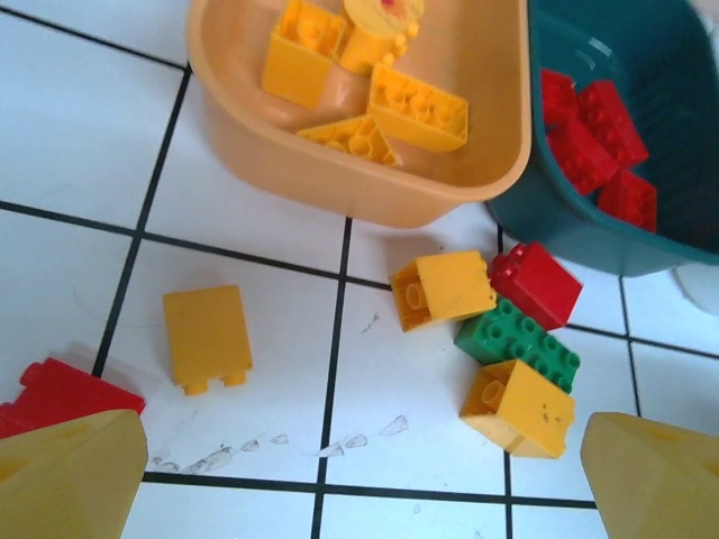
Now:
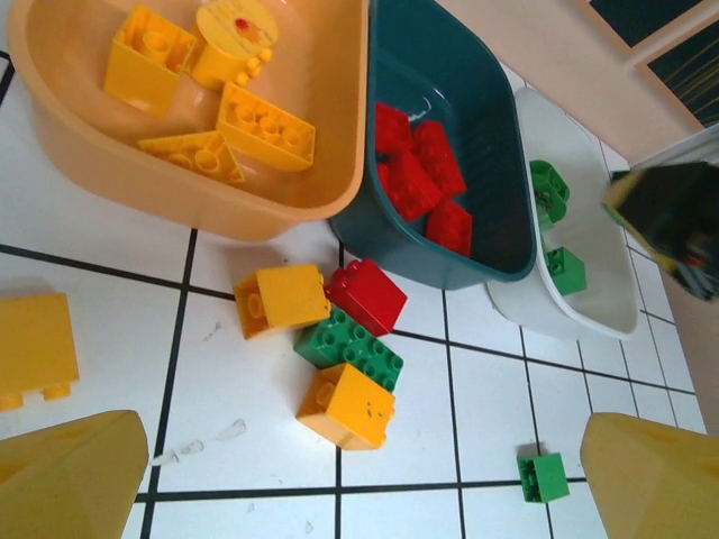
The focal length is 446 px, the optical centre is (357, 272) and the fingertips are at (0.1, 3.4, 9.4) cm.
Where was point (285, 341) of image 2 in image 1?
[445, 334]
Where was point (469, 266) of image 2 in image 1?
[656, 247]
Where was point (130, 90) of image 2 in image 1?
[285, 83]
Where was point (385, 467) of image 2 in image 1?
[563, 479]
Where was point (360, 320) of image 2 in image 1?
[528, 312]
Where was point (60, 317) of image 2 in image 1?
[234, 308]
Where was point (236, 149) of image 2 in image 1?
[387, 133]
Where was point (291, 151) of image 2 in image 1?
[444, 129]
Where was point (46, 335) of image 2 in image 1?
[223, 325]
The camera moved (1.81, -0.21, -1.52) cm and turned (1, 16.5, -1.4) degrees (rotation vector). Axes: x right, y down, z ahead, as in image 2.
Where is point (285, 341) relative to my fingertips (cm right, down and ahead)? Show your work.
Match in image 1: (445, 334)
Lens distortion: small
With the camera's turn undone = (445, 334) rotated by (-1, -16.5, 1.4) degrees = (314, 342)
Parallax in x = 314 − 285 = 29 px
Pixels from centre = 314 − 357 = -43 px
Depth = (focal length × move right − pixels from centre × move ahead) / parallax = (446 × 1.81 − (-43) × (-1.52)) / 29 = (807.26 − 65.36) / 29 = 741.9 / 29 = 25.6 cm
Right of the camera = (x − centre x) × depth / focal length = (285 − 357) × 25.6 / 446 = -4.1 cm
Down from the camera = (y − centre y) × depth / focal length = (341 − 272) × 25.6 / 446 = 4.0 cm
Offset = (right, down, depth) − fingertips = (-4.1, 4.0, 25.6) − (0.1, 3.4, 9.4) = (-4.2, 0.6, 16.2) cm
Between the fingers? no
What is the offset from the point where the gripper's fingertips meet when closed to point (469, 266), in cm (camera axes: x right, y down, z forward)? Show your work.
Match in image 1: (656, 247)
Lens distortion: too large to triangulate
Depth by eye ≈ 28.0 cm
Right of the camera = (x − centre x) × depth / focal length = (469 − 357) × 28.0 / 446 = 7.0 cm
Down from the camera = (y − centre y) × depth / focal length = (266 − 272) × 28.0 / 446 = -0.4 cm
Offset = (right, down, depth) − fingertips = (7.0, -0.4, 28.0) − (0.1, 3.4, 9.4) = (6.9, -3.8, 18.6) cm
Between the fingers? no
